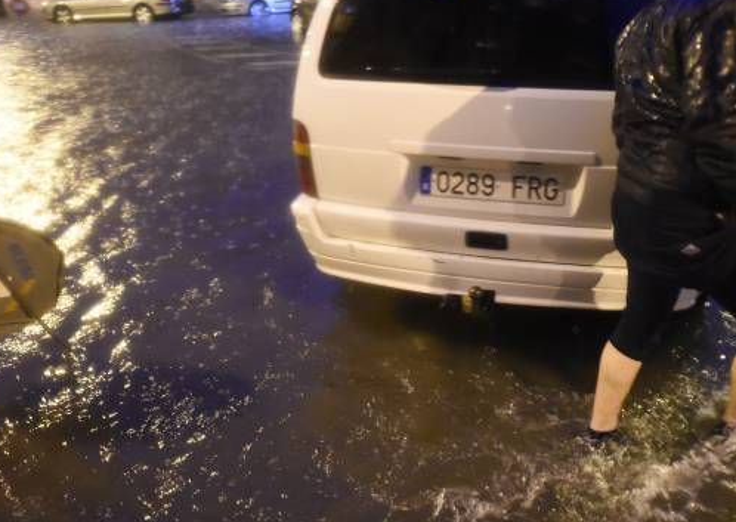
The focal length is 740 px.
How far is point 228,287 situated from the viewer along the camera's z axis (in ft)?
14.7

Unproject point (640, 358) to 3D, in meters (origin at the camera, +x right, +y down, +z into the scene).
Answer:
(0.96, 0.34, 2.51)

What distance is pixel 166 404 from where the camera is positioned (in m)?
3.38

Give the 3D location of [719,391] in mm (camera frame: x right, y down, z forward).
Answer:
(1550, 577, 3124)

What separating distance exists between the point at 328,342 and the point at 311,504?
1.20m

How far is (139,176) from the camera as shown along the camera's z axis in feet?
21.8

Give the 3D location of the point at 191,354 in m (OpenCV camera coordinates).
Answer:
(-0.86, 0.46, 3.78)

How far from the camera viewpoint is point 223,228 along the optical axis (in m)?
5.37

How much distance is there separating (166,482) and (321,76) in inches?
69.0

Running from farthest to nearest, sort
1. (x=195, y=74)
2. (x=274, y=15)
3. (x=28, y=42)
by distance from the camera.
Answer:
(x=274, y=15) > (x=28, y=42) > (x=195, y=74)

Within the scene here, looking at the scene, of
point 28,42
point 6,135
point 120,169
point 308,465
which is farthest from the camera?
point 28,42

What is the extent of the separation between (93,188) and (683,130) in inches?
210

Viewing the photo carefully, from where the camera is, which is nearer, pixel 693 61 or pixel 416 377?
pixel 693 61

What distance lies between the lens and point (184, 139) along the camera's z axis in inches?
310

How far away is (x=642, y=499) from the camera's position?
254 centimetres

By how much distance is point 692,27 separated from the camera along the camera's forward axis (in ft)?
6.48

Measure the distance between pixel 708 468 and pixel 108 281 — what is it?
3.49m

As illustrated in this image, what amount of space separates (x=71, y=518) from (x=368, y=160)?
1.73 meters

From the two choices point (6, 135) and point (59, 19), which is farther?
point (59, 19)

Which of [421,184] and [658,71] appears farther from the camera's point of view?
[421,184]

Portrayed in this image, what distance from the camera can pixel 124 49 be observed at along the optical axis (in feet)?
53.2

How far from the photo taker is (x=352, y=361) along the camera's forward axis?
360 centimetres

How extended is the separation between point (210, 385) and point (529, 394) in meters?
1.45
